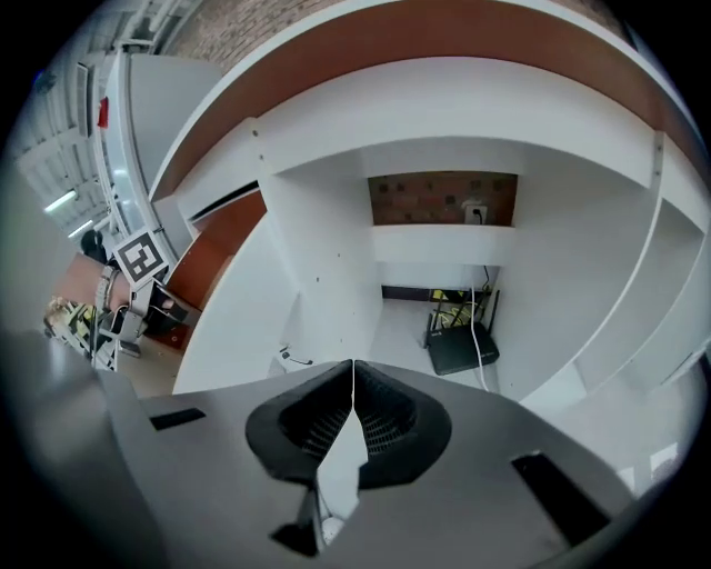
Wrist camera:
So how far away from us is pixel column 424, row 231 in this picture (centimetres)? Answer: 53.3 cm
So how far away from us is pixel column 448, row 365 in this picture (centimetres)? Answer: 50.5 cm
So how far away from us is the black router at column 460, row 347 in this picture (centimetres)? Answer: 54.2 cm
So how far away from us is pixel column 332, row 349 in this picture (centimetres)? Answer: 37.7 cm
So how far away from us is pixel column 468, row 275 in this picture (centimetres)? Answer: 65.1 cm
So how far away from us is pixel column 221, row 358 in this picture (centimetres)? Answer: 14.6 cm
